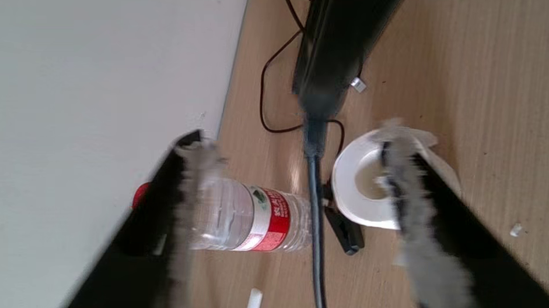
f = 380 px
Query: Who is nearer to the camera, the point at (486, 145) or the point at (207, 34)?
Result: Measured from the camera, the closer of the point at (486, 145) and the point at (207, 34) is the point at (486, 145).
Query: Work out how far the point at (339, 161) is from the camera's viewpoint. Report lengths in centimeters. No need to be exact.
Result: The range from the camera to the point at (339, 161) is 32 cm.
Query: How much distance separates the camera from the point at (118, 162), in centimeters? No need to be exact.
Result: The point at (118, 162) appears at a camera distance of 45 cm.
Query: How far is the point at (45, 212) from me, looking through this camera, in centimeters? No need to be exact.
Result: The point at (45, 212) is at a depth of 40 cm.
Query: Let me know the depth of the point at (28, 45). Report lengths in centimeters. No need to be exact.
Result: In this image, the depth of the point at (28, 45) is roughly 38 cm.
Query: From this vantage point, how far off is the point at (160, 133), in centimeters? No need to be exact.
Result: Looking through the camera, the point at (160, 133) is about 50 cm away.
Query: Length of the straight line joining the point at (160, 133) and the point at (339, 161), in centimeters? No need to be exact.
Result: As the crow flies, the point at (160, 133) to the point at (339, 161) is 27 cm.
